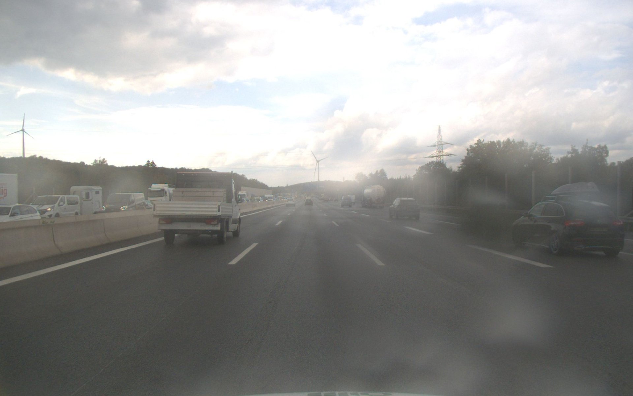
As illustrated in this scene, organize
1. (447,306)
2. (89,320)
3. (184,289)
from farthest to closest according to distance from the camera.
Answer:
(184,289)
(447,306)
(89,320)

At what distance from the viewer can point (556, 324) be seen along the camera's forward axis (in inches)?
253

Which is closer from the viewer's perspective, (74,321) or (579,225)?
(74,321)

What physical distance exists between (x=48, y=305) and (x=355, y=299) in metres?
4.30

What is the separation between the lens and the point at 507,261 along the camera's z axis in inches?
509

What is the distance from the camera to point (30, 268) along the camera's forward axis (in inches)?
450

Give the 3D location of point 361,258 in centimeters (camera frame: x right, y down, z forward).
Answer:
(101, 155, 1352)

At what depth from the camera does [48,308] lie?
23.8ft

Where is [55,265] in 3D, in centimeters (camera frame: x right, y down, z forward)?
(-591, 148, 1181)

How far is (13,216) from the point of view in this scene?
2353 cm

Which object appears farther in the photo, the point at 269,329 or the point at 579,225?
the point at 579,225

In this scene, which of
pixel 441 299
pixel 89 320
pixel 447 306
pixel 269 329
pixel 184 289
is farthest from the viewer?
pixel 184 289

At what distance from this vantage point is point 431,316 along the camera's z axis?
685 cm

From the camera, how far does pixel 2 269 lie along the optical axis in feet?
35.5

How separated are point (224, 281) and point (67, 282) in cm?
276

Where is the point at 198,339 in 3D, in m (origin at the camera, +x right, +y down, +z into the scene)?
(-1.32, 1.48, 5.69)

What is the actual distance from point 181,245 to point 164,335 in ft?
30.3

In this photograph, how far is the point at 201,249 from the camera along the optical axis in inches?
592

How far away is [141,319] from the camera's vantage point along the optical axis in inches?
256

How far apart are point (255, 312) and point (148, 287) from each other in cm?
268

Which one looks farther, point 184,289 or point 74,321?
point 184,289

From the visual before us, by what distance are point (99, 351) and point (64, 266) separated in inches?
280

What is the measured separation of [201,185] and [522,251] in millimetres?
10091
